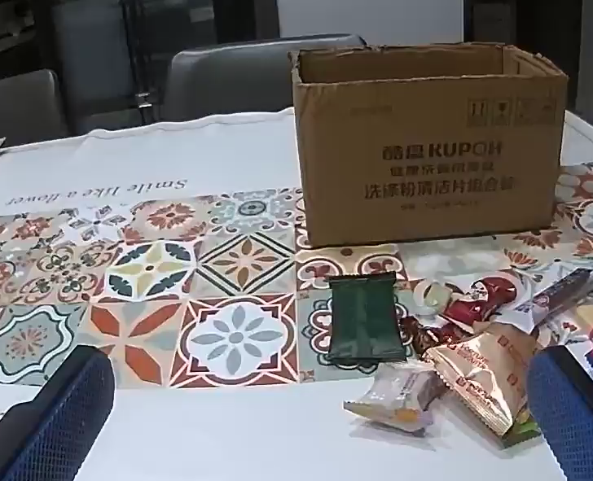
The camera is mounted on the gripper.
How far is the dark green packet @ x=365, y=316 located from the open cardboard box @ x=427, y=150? Just about 14.3 cm.
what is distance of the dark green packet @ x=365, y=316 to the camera The camera is 35.4 cm from the dark green packet @ x=365, y=316.
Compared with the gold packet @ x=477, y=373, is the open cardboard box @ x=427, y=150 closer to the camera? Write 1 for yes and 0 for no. 0
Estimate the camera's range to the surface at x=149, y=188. Maybe 60.0 cm.
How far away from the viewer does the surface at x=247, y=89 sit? About 84.1 cm.
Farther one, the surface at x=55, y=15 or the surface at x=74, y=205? That would be the surface at x=55, y=15.
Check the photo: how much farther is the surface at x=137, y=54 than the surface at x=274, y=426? 128.1 cm more distance.
